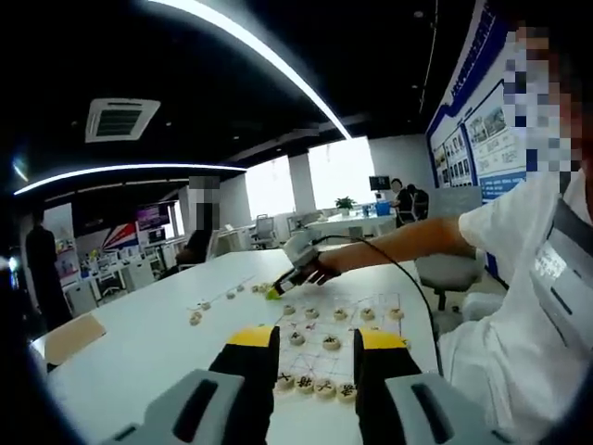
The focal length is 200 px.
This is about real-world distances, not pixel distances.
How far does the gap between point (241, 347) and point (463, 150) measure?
3.277 metres

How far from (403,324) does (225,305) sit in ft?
1.478

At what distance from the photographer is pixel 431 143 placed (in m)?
3.527

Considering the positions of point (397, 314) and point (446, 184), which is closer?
point (397, 314)

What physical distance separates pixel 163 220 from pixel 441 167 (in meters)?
5.302

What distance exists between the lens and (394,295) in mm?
410

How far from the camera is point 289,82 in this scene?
223.1 cm

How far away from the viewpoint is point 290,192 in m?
5.317

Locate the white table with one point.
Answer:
(139, 324)

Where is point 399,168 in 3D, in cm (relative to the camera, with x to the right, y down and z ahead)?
(217.2, -175.4, 421.6)

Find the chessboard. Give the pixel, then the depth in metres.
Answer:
(376, 307), 0.378 metres

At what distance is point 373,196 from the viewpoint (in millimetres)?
4536

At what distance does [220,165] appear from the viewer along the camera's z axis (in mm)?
4693

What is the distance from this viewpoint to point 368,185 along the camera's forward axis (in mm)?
4544

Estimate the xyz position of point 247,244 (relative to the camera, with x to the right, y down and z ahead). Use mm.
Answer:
(-1466, 97, 4409)

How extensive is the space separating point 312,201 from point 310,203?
0.070m

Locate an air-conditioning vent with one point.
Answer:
(121, 119)

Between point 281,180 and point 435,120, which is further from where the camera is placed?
point 281,180

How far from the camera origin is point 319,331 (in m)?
0.334

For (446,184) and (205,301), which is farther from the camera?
(446,184)
